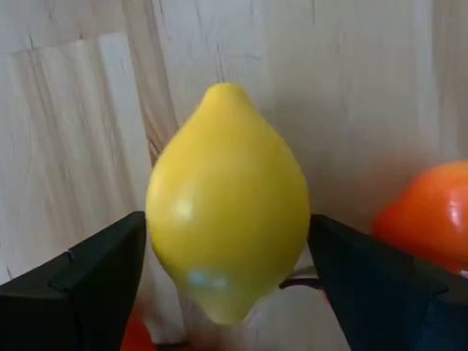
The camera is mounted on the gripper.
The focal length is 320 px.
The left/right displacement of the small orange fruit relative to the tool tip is 5.8 cm to the right.
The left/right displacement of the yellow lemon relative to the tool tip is 0.3 cm to the left.
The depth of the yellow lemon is 7.5 cm.
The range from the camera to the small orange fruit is 8.4 cm.
